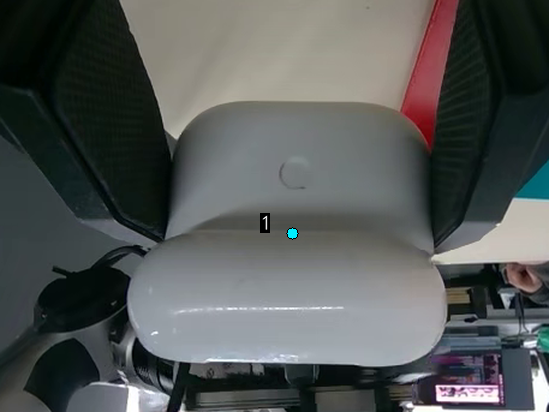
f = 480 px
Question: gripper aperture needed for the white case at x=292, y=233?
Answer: 4.9 cm.

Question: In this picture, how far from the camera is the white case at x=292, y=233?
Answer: 7.8 cm.

